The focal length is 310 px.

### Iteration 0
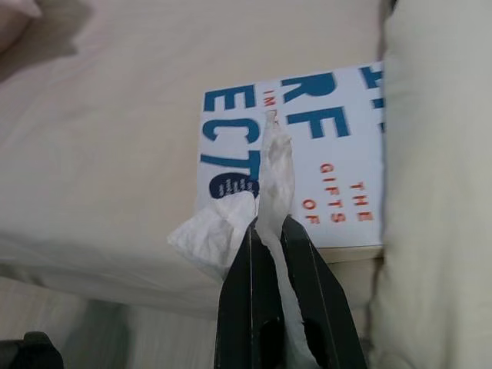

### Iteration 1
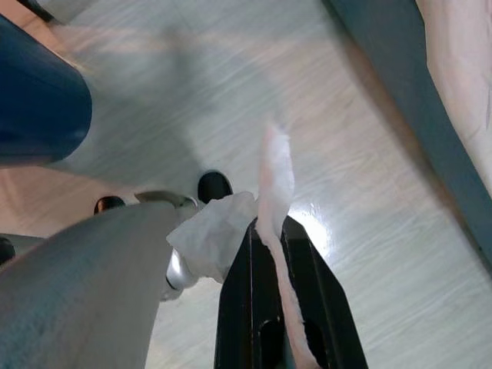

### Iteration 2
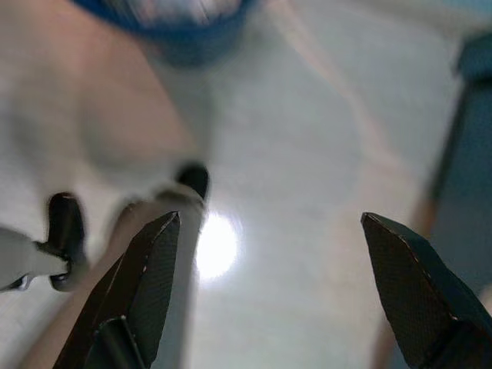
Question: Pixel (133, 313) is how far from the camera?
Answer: ~7.0 cm.

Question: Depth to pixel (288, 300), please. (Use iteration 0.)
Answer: ~7.0 cm.

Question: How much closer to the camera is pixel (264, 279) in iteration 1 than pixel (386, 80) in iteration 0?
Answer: 12.1 cm.

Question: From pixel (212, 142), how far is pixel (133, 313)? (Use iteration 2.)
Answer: ~53.7 cm.

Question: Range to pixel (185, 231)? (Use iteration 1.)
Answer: ~12.8 cm.

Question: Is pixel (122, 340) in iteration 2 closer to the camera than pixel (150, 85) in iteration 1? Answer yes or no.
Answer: Yes.

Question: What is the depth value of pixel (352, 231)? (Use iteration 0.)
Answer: ~16.4 cm.

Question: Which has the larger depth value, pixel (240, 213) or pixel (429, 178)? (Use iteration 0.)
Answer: Pixel (429, 178).

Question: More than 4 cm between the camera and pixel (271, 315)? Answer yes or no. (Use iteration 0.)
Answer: Yes.

